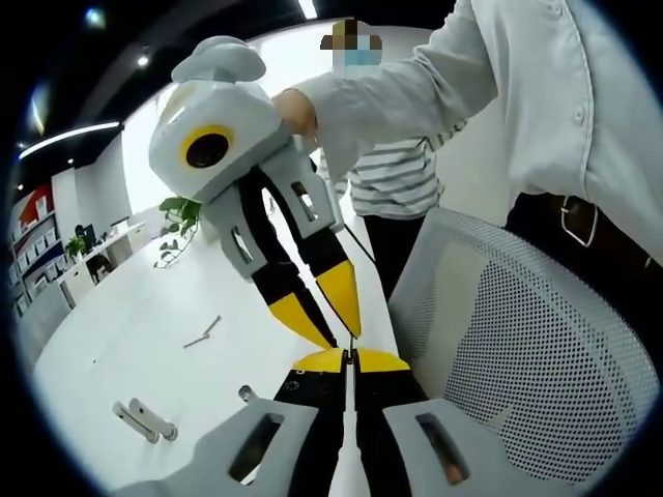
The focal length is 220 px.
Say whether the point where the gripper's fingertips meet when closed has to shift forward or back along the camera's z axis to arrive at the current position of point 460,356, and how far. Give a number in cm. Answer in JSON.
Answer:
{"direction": "forward", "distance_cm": 7.5}

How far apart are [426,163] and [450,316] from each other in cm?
52.1

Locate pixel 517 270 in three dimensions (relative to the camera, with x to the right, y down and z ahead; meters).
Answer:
(0.150, 0.016, 0.150)

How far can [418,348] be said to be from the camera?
0.257 m

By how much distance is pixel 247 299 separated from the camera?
1.204 feet

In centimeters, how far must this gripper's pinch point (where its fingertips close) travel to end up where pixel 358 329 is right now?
1.7

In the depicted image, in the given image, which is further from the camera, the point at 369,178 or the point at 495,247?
the point at 369,178

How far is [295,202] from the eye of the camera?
12.4cm

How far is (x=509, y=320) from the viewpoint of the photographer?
0.145 m

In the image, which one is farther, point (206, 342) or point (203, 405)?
point (206, 342)

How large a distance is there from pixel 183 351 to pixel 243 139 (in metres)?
0.330

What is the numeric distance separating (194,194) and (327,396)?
0.125m

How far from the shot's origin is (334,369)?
3.45 inches

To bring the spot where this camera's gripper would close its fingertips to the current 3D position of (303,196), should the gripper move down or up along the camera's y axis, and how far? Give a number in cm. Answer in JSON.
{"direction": "up", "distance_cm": 9.2}

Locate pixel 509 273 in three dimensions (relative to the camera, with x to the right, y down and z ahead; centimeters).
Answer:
(14.8, 2.0, 15.9)

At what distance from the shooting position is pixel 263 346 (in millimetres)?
265

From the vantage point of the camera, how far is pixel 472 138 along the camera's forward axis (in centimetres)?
134.1

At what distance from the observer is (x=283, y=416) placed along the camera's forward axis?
50 millimetres

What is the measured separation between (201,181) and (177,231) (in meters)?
0.725

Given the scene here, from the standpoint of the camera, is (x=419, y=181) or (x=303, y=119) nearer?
(x=303, y=119)

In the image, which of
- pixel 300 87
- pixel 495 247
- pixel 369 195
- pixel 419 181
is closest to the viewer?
pixel 300 87

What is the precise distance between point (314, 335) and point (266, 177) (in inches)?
4.07

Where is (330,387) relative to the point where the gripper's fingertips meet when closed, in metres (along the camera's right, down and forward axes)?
(-0.010, -0.007, -0.044)

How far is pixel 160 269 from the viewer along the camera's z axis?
1.738ft

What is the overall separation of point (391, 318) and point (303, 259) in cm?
24.2

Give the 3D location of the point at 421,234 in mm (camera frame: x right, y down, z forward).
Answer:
(102, -24, 290)

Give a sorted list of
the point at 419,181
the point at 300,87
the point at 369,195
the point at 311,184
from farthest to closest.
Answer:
the point at 369,195 → the point at 419,181 → the point at 300,87 → the point at 311,184
